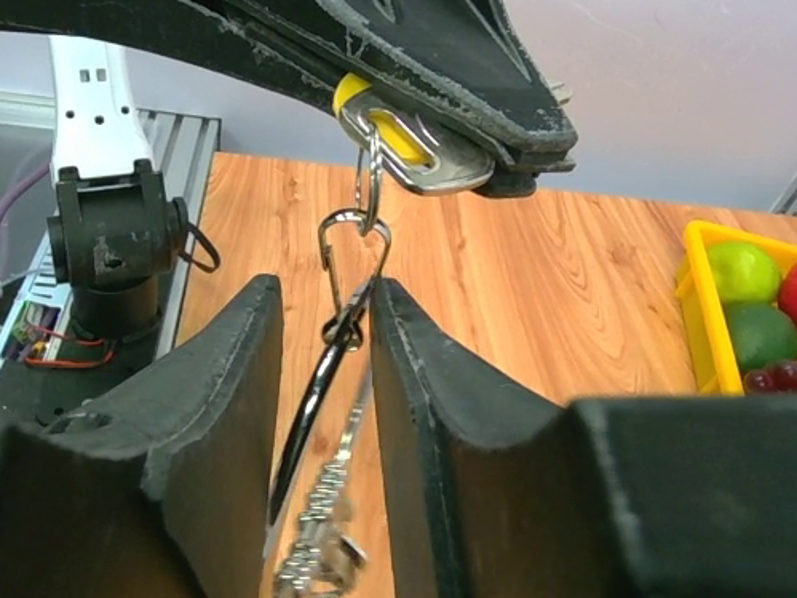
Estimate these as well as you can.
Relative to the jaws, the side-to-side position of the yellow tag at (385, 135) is 1.5 centimetres to the right.
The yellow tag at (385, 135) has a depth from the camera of 11.6 centimetres.
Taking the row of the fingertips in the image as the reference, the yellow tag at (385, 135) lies above it.
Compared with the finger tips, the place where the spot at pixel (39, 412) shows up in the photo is lower.
